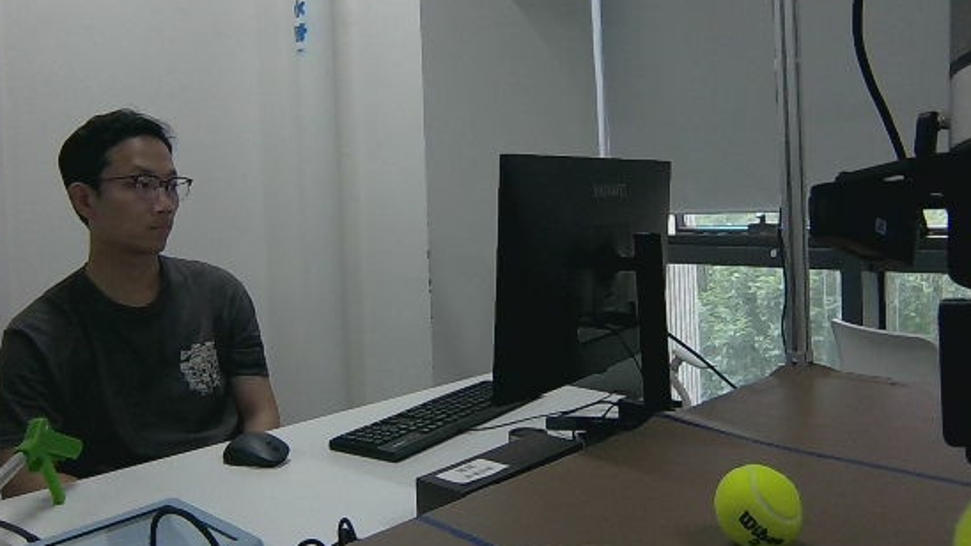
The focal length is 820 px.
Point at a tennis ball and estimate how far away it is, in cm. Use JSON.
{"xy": [757, 495], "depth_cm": 65.4}
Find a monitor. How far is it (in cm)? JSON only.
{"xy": [580, 282], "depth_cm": 116.7}
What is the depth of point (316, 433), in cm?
140.0
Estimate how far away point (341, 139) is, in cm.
269.9
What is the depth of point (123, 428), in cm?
145.2
